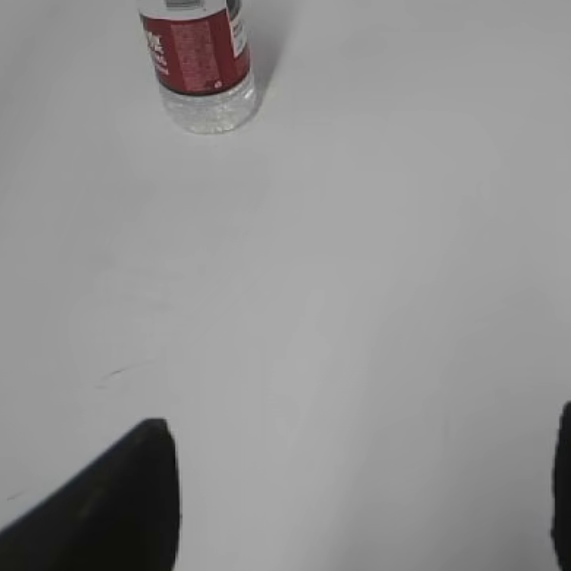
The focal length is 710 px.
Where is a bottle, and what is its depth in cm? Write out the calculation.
Position in the image: (192, 21)
Endpoints: (153, 62), (247, 46)
Span in the image = sqrt((247 - 153)^2 + (62 - 46)^2) = 95 px
Actual span ≈ 5.8 cm
Distance = focal length * actual span / span in the image = 710 * 5.8 / 95 = 43.3 cm
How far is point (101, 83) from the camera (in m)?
0.52
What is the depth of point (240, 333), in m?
0.40
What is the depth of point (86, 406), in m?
0.37
